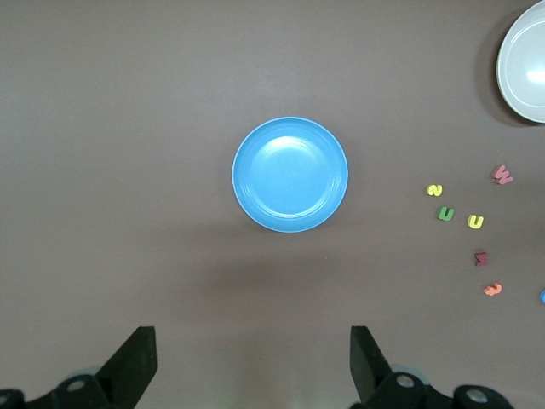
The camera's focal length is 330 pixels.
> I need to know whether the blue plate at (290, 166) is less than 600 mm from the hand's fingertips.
yes
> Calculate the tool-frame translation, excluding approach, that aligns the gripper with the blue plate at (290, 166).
right: 37 mm and up: 98 mm
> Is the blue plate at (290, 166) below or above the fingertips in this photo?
above
